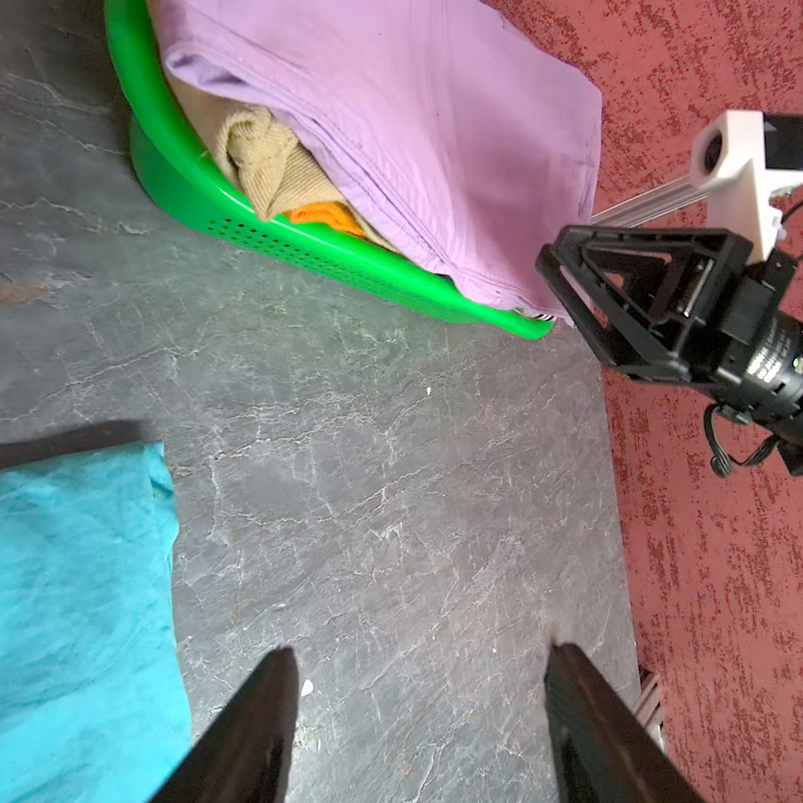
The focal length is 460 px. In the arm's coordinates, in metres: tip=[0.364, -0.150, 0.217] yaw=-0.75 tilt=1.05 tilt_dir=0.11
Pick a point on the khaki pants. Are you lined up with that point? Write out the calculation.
Khaki pants: at (269, 157)
Where the gripper would land if lowered vertically: (137, 595)
Gap right in the picture ≈ 0.003 m
Gap up in the picture ≈ 0.172 m
Picture right, in the arm's axes = (cos(yaw), sin(yaw)) = (cos(-0.75), sin(-0.75)) = (0.732, -0.682)
Picture up, in the arm's axes = (-sin(yaw), cos(yaw)) = (0.682, 0.732)
Move = gap right * picture right + gap up * picture up = 0.003 * (0.732, -0.682) + 0.172 * (0.682, 0.732) = (0.120, 0.124) m
New position = tip + move = (0.364, -0.150) + (0.120, 0.124) = (0.484, -0.026) m
Distance to move = sqrt(0.120^2 + 0.124^2) = 0.173 m
Lined up (within 0.02 m)? 0.173 >= 0.02, so no
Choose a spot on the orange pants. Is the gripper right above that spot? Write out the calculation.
Orange pants: at (325, 214)
Where the gripper would land if lowered vertically: (137, 595)
Gap right in the picture ≈ 0.049 m
Gap up in the picture ≈ 0.181 m
Picture right, in the arm's axes = (cos(yaw), sin(yaw)) = (cos(-0.75), sin(-0.75)) = (0.732, -0.682)
Picture up, in the arm's axes = (-sin(yaw), cos(yaw)) = (0.682, 0.732)
Move = gap right * picture right + gap up * picture up = 0.049 * (0.732, -0.682) + 0.181 * (0.682, 0.732) = (0.159, 0.099) m
New position = tip + move = (0.364, -0.150) + (0.159, 0.099) = (0.523, -0.051) m
Distance to move = sqrt(0.159^2 + 0.099^2) = 0.187 m
Lined up (within 0.02 m)? 0.187 >= 0.02, so no
